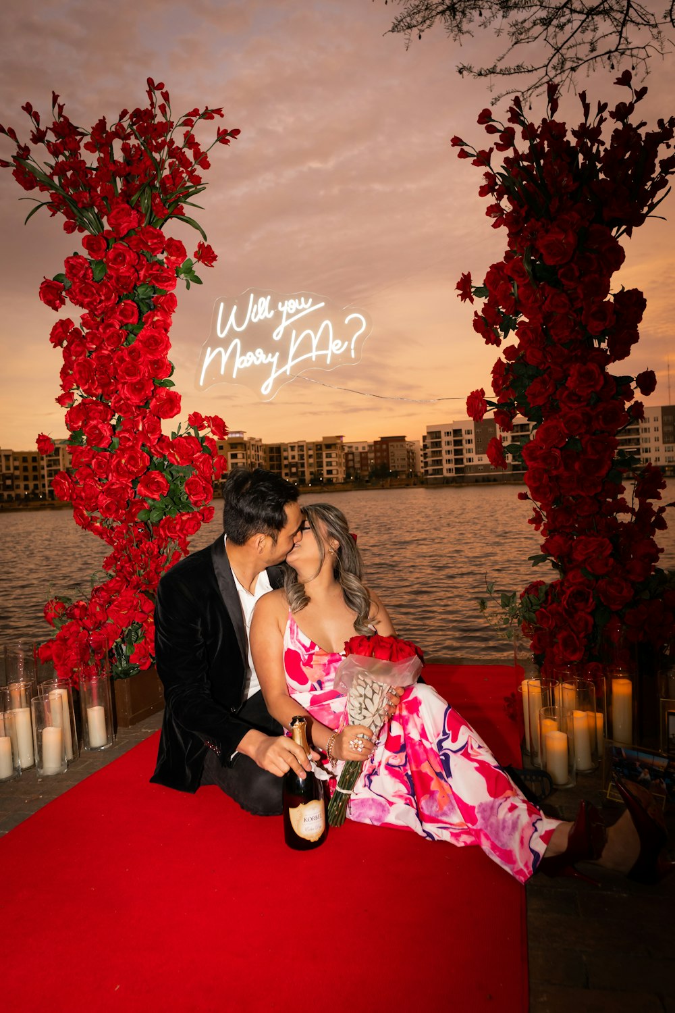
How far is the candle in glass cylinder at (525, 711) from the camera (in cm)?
342.0
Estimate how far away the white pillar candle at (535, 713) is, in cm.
334.0
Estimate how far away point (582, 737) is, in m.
3.363
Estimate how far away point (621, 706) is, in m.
3.402
